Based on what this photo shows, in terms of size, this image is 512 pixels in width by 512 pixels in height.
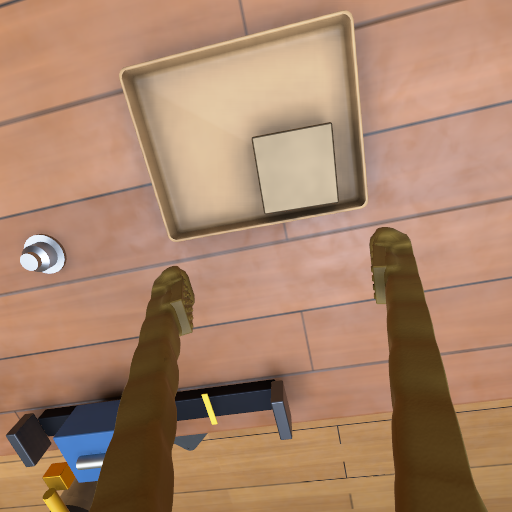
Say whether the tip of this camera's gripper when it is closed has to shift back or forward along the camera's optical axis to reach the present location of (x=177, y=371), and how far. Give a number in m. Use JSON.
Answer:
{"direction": "back", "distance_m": 0.061}

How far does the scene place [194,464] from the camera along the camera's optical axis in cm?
163.9

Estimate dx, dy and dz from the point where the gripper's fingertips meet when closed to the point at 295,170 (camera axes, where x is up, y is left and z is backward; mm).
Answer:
(83, -23, -108)

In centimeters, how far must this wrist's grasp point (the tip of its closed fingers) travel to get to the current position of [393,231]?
6.1

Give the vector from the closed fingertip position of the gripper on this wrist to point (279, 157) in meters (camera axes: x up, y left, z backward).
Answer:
(0.093, -0.009, -0.105)

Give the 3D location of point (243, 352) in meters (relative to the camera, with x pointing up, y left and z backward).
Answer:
(-0.123, 0.016, -0.402)

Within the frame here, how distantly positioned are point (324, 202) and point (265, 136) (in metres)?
0.08

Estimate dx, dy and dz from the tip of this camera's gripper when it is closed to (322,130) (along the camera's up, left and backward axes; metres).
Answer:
(0.113, -0.045, -0.095)

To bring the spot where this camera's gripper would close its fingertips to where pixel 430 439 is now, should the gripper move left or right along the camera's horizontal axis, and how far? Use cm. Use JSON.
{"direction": "right", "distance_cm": 2.1}

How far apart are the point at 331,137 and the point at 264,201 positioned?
0.08 metres

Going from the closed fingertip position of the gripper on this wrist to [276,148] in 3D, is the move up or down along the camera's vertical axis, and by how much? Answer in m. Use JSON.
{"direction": "up", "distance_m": 0.100}

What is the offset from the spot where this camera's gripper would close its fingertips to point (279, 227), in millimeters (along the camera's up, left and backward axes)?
(37, -14, -169)

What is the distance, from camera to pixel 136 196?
33.9 centimetres

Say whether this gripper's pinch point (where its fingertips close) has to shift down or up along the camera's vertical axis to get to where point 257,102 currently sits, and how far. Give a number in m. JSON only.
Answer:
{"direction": "up", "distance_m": 0.150}

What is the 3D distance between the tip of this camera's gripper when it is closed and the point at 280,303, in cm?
20.8

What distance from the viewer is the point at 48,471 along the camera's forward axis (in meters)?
0.46

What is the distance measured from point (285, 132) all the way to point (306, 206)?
0.221 ft

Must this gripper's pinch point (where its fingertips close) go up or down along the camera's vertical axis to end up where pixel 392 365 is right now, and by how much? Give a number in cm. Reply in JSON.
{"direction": "down", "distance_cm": 2.1}

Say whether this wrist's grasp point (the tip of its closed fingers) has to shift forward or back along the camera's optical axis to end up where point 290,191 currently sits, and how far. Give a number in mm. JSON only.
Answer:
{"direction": "forward", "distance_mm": 115}

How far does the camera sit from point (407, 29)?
0.895 ft
